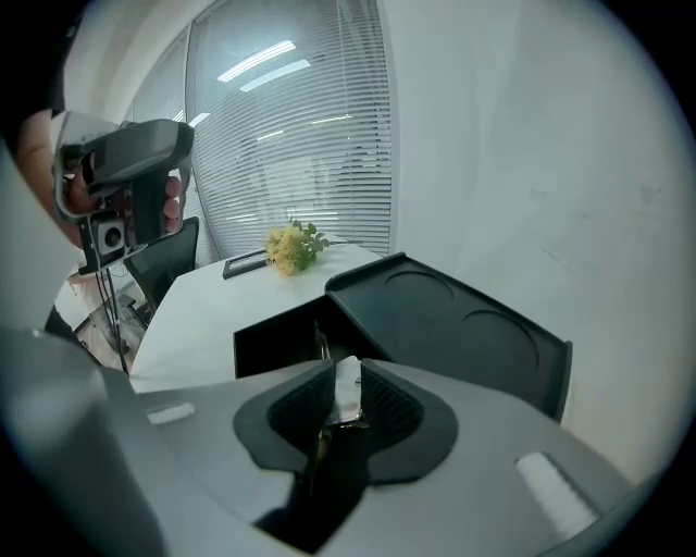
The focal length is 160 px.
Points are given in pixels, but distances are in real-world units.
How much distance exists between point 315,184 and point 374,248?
38.0cm

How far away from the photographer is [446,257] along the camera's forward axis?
2.160ft

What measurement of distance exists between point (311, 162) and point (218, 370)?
0.721 meters

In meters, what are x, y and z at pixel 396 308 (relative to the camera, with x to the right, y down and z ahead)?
(0.051, 0.034, 0.170)

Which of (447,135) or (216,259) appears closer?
(447,135)

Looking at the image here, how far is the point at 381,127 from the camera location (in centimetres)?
46.3

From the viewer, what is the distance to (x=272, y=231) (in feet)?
1.494

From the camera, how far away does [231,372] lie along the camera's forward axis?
17.0 cm

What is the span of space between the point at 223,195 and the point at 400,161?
0.914 m

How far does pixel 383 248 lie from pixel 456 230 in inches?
12.62

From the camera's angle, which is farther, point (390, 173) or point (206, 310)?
point (390, 173)

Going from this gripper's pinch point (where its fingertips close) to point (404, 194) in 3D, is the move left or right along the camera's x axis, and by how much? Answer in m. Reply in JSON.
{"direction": "right", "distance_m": 0.217}

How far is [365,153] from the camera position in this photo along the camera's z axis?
0.527 meters

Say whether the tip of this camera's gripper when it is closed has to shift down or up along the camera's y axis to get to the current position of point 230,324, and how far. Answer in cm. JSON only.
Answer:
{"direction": "down", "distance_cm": 3.1}

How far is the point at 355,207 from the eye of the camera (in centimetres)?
65.4

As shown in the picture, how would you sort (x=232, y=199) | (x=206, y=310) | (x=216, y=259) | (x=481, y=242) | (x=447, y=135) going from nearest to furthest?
(x=206, y=310) < (x=447, y=135) < (x=481, y=242) < (x=232, y=199) < (x=216, y=259)

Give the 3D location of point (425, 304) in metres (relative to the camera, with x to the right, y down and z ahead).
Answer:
(0.085, 0.030, 0.170)

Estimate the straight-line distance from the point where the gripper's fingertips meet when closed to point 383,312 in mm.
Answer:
75

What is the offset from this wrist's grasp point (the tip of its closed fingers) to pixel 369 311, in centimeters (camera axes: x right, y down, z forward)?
(2.8, -1.7, 6.3)

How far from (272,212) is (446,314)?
2.754ft

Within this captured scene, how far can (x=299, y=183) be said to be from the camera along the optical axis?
64.0 centimetres

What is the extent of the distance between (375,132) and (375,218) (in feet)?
1.091

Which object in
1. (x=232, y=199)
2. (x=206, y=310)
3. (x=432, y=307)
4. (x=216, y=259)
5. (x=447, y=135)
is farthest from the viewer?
(x=216, y=259)

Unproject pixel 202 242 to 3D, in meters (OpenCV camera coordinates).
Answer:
(-1.051, -0.251, 0.942)

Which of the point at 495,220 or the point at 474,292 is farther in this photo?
the point at 495,220

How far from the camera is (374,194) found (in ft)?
1.994

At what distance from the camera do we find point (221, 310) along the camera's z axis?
10.91 inches
